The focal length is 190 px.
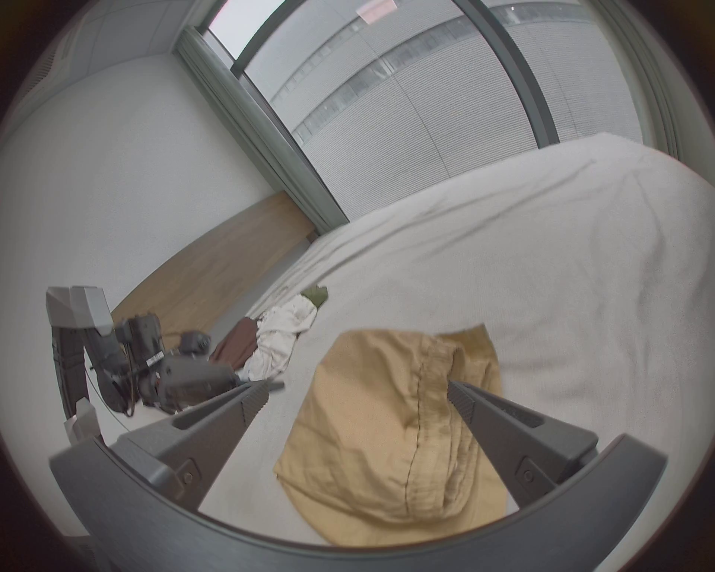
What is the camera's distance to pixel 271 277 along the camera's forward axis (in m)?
1.16

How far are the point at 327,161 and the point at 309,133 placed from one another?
24.4 centimetres

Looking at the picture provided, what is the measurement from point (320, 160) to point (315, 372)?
1382 mm

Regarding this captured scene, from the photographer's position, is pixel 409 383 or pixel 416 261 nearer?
pixel 409 383

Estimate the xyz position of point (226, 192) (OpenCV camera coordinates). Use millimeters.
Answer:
(-850, -620, 1037)

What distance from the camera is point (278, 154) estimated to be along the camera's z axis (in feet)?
3.57

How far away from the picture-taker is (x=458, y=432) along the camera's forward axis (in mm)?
141

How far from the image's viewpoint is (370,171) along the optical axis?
1123mm

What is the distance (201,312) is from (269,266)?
47.9 centimetres

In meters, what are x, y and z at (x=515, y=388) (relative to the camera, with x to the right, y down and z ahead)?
(0.153, 0.097, 0.139)

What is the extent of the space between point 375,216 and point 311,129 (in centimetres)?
79.9

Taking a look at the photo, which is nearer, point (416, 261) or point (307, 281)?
point (416, 261)

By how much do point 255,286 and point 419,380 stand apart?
1.11 metres

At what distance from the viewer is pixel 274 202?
4.066 ft

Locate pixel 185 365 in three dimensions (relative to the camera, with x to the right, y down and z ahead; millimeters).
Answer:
(-166, 75, 141)

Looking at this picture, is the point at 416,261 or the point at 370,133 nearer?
the point at 416,261

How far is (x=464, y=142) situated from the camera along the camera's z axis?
31.67 inches

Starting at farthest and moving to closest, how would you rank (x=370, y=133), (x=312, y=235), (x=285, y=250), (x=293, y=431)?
(x=312, y=235) > (x=285, y=250) > (x=370, y=133) > (x=293, y=431)

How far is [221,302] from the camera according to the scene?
87.5 centimetres

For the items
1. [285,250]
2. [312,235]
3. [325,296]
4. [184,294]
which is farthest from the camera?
[312,235]

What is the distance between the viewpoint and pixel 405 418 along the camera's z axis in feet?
0.57

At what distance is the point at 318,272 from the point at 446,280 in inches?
21.92

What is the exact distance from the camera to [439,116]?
770mm
